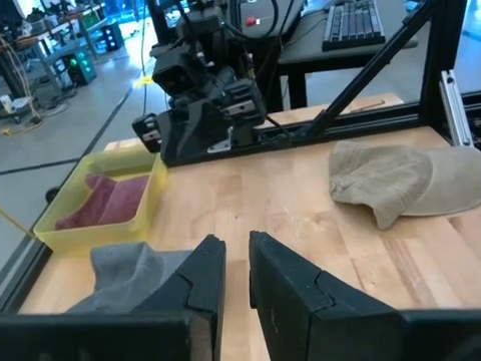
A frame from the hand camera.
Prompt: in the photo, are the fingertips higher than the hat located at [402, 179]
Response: No.

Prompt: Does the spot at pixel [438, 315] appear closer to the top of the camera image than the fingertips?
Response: No.

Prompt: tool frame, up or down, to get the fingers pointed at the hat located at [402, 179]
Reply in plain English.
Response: To aim directly at the hat located at [402, 179], the end effector must shift, in its own frame, down.

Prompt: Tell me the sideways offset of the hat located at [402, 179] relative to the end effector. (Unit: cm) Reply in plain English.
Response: Measured sideways from the fingers, the position of the hat located at [402, 179] is 27.2 cm to the right.

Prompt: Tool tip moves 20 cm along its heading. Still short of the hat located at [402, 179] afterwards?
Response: yes

